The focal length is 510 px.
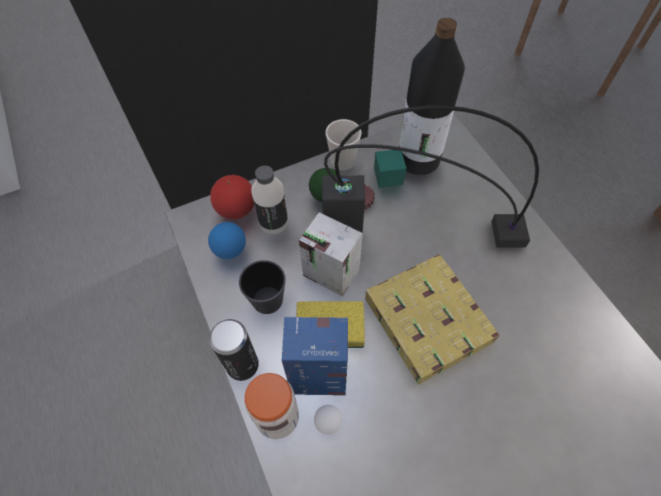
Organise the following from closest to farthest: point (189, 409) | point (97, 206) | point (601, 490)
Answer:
point (601, 490) → point (189, 409) → point (97, 206)

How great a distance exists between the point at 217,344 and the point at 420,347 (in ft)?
1.034

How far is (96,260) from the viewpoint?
1.672 metres

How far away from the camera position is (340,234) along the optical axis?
2.642ft

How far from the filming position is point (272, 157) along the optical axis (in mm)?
1536

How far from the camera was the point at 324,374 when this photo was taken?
2.308 feet

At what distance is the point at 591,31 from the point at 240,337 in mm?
2284

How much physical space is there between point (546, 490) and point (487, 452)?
9.1 centimetres

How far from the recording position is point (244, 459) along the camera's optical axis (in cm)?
135.4

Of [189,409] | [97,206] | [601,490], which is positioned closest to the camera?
[601,490]

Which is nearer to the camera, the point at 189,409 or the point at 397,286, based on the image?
the point at 397,286

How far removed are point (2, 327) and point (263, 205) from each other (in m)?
1.165

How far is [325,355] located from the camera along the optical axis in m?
0.656

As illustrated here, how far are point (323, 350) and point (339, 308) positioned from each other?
18.7cm

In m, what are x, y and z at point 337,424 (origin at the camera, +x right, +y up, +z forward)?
(0.010, -0.259, 0.741)

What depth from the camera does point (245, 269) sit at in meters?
0.829

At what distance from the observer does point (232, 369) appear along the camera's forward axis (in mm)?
757

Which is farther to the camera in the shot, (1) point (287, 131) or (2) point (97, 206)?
(2) point (97, 206)

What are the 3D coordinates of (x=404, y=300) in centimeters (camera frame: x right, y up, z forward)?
(12.3, -8.7, 83.9)

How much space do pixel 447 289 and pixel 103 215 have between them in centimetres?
136.0

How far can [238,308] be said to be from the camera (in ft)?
2.870

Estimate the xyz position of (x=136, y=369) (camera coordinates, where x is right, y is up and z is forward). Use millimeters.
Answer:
(-568, -357, 1482)

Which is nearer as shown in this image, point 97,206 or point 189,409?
point 189,409
